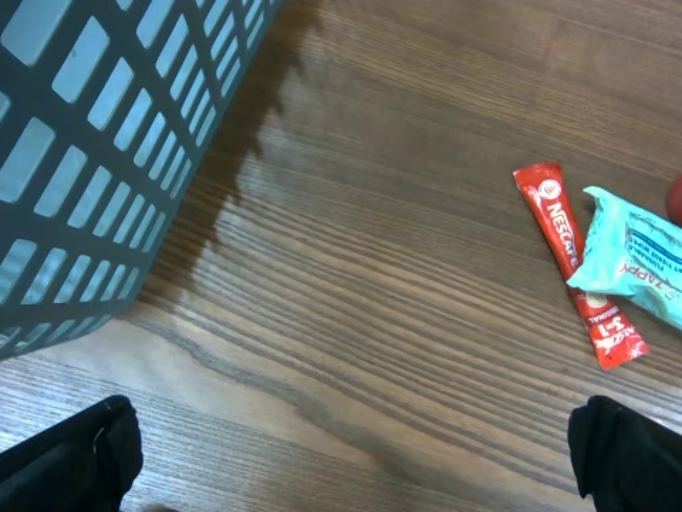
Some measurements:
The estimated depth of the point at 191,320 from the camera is 32.0 cm.
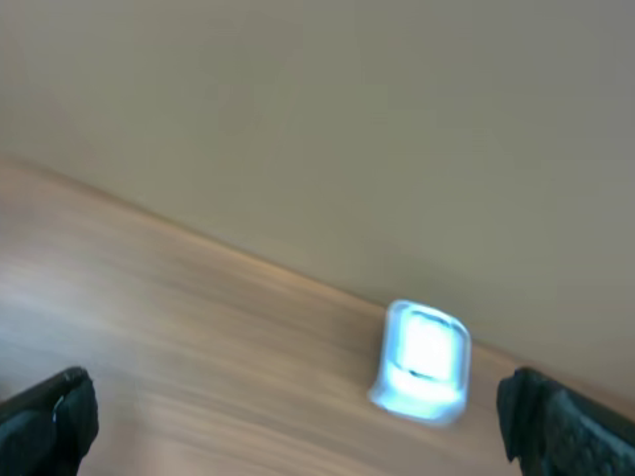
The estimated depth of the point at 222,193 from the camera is 58.5 cm.
